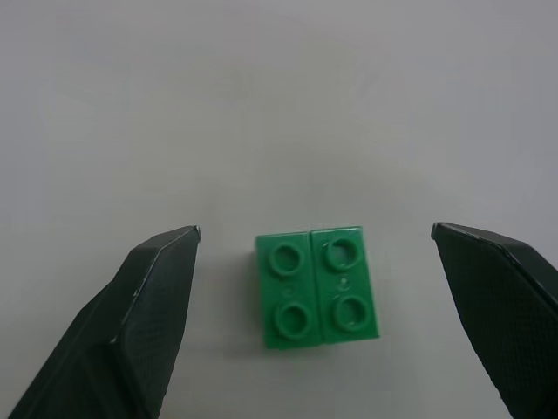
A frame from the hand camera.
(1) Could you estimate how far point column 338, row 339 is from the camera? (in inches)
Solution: about 3.8 in
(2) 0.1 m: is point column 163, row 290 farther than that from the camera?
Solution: nope
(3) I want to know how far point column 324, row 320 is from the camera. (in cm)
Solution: about 9.8 cm
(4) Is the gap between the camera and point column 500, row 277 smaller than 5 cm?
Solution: nope
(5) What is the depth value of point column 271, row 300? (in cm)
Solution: about 9.9 cm
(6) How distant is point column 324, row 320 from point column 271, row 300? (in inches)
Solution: about 0.6 in
